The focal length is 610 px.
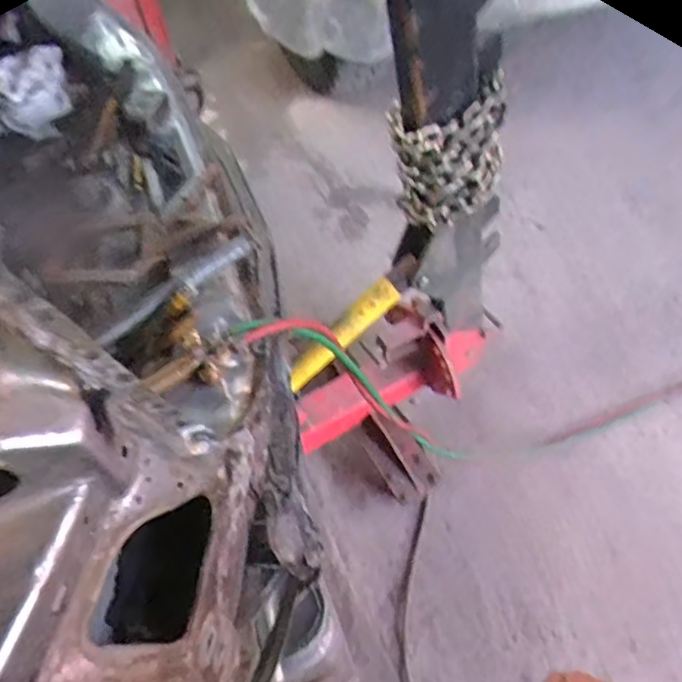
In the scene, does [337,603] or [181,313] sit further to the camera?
[337,603]

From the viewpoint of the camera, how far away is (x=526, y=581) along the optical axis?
1343 mm

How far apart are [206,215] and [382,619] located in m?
0.899

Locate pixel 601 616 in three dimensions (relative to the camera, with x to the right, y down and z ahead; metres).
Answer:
(0.565, 0.596, 1.324)

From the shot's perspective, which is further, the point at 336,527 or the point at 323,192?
the point at 323,192

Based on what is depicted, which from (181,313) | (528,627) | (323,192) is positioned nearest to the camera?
(181,313)

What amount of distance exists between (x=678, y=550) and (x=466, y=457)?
0.516 metres

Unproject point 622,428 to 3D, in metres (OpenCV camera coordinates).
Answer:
(0.687, 0.213, 1.493)

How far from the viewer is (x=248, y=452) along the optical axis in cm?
68.5

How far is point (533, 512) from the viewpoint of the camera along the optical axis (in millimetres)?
1406

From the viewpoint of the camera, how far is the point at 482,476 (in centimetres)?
143.8

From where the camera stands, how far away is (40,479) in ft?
1.390

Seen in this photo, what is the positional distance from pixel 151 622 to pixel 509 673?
0.911m

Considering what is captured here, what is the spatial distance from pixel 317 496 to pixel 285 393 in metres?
0.658

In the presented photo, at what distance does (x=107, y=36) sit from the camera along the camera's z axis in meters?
1.241

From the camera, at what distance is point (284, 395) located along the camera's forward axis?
2.903ft

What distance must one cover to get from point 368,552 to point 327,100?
1.868 metres

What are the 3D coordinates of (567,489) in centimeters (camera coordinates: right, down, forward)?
(52.5, 34.3, 141.6)

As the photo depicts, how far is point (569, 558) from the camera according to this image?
54.21 inches

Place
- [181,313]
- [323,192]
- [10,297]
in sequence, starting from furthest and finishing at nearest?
1. [323,192]
2. [181,313]
3. [10,297]

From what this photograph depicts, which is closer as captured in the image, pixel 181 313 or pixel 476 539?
pixel 181 313

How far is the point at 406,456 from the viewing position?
1409 mm

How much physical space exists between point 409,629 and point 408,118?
1.029 meters
